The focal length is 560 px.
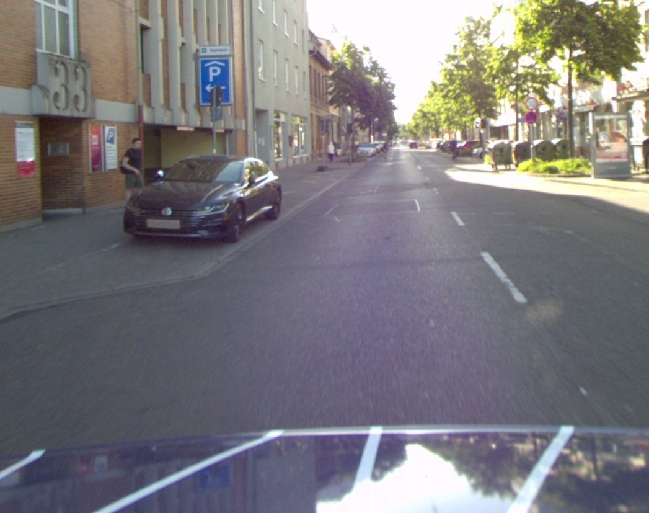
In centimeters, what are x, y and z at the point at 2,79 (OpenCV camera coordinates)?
(-552, -309, 993)

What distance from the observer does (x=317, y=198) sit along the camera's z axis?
18.2m

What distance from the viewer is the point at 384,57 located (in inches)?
2689

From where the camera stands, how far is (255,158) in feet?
85.0

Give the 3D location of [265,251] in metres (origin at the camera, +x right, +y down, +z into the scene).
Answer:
(-0.94, -0.13, 9.82)

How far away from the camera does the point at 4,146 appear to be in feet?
33.4

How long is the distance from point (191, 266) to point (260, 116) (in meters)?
21.2

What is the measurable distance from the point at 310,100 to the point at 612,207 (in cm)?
3005

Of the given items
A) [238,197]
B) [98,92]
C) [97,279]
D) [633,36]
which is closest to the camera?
[97,279]

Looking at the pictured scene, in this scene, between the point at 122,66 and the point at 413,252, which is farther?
the point at 122,66

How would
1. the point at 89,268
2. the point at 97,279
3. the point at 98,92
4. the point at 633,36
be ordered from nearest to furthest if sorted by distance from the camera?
1. the point at 97,279
2. the point at 89,268
3. the point at 98,92
4. the point at 633,36

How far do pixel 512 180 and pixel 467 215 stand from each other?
12.6m

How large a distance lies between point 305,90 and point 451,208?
27074mm

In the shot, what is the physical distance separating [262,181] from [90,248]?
3391 millimetres

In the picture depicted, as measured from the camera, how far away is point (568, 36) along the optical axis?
20.7 m

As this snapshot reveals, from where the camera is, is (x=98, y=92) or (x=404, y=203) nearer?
(x=98, y=92)

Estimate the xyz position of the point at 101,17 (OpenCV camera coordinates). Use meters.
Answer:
(-5.12, -5.53, 12.79)

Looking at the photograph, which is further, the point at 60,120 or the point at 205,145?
the point at 205,145

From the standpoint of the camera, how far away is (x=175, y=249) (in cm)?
1006

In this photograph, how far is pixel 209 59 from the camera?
1809 centimetres

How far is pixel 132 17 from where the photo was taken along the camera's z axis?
14.2 metres

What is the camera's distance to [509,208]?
14.1 m

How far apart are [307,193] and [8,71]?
11.0 metres
